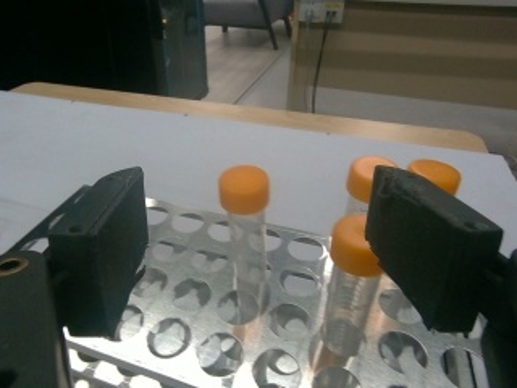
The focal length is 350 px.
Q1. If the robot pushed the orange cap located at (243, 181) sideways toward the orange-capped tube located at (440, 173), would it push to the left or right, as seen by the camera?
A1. right

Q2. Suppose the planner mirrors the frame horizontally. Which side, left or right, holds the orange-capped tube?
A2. left

